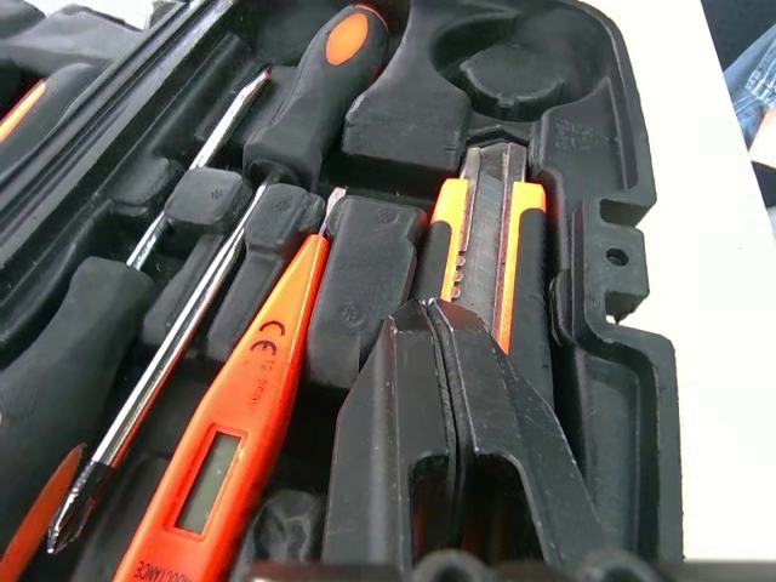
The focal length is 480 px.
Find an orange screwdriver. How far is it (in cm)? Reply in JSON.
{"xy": [187, 538], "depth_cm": 7.6}
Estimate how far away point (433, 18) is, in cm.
17.0
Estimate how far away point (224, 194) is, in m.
0.120
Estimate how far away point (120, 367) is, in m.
0.105
